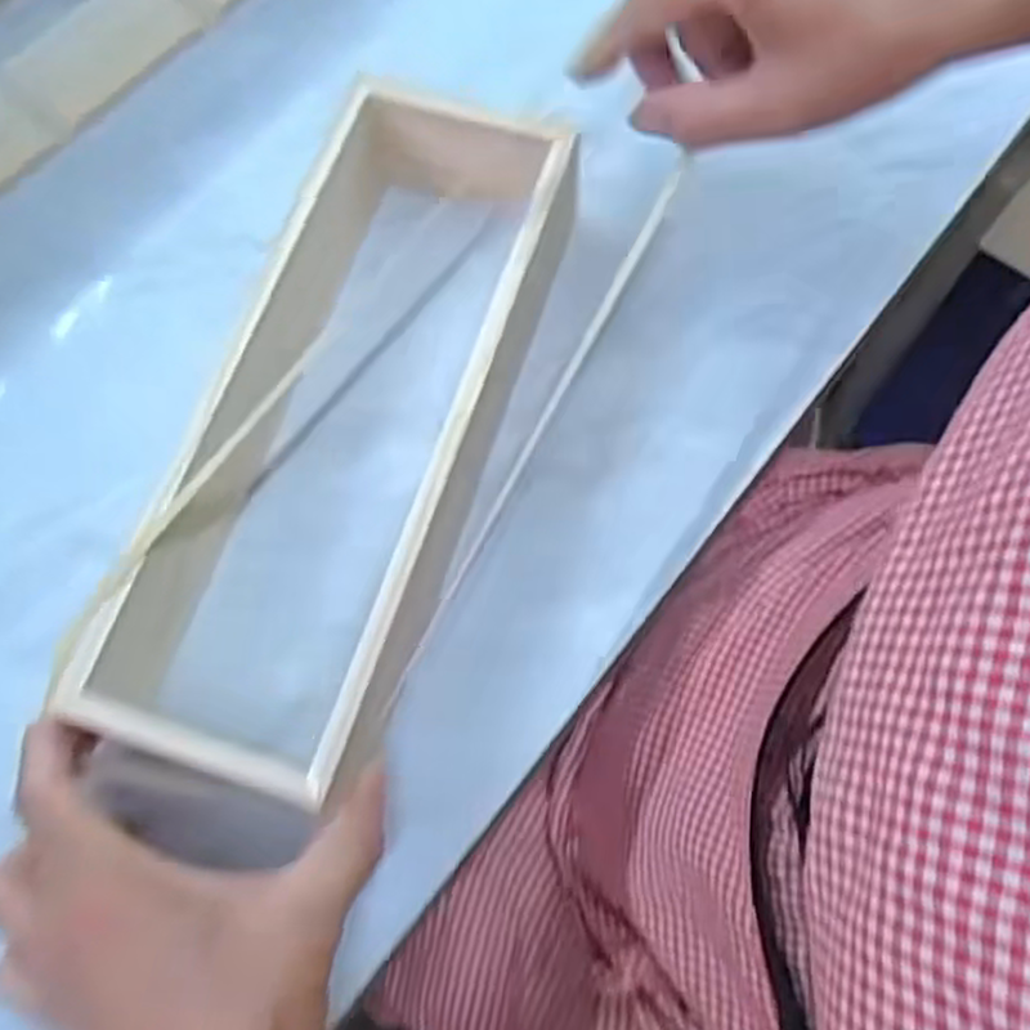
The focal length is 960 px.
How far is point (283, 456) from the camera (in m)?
0.35
